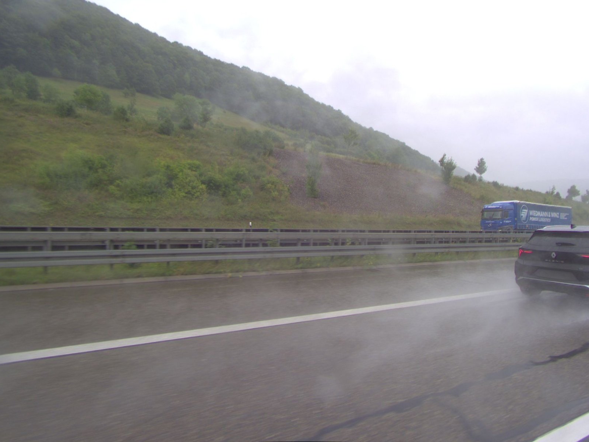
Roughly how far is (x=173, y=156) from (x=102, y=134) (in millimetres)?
8557

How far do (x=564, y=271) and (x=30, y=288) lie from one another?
1028 centimetres

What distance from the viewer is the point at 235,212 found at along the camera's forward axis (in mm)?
34633

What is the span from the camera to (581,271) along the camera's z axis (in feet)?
18.6

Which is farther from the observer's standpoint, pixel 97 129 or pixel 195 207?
pixel 97 129

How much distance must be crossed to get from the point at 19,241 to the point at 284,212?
2845 centimetres

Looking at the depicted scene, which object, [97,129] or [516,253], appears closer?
[516,253]

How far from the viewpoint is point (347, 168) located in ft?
198

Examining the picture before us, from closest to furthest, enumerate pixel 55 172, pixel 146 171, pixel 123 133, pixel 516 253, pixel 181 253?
pixel 516 253 < pixel 181 253 < pixel 55 172 < pixel 146 171 < pixel 123 133

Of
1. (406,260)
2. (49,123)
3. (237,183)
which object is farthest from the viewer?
(49,123)

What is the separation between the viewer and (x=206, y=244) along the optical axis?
11743 millimetres

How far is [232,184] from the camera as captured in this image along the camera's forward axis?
38327 mm

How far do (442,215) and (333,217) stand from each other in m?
19.6

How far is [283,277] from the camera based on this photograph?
36.3ft

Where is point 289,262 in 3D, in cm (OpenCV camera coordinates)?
(-16, 124, 1124)

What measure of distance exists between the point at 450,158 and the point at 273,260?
70.6 m

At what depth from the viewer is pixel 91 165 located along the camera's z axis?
33.1 meters

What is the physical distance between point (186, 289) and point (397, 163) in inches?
2779

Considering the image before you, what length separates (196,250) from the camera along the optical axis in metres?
9.85

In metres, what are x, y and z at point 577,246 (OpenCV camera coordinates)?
(4.51, 0.39, 5.62)

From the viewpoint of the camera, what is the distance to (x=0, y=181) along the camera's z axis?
28.5m

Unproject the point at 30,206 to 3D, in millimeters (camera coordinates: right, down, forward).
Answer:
(-19036, -994, 26858)

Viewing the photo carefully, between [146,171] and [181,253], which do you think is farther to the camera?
[146,171]
